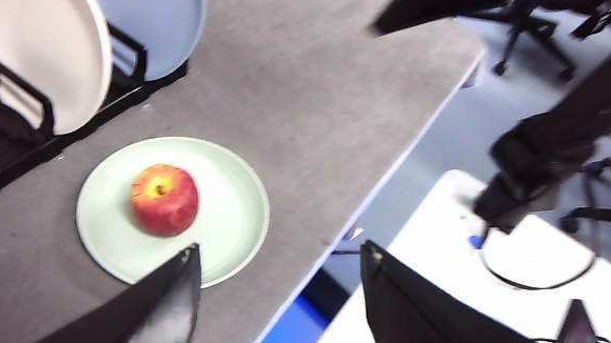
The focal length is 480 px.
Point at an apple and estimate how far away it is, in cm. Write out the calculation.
Pixel: (162, 197)
Endpoints: (163, 164), (163, 236)
Size in pixels = 236 - 164 = 72 px
Physical size ≈ 7.4 cm
Depth = focal length * physical size / size in pixels = 480 * 7.4 / 72 = 49.3 cm
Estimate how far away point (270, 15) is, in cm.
83.3
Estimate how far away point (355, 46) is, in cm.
82.2
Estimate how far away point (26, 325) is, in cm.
44.0
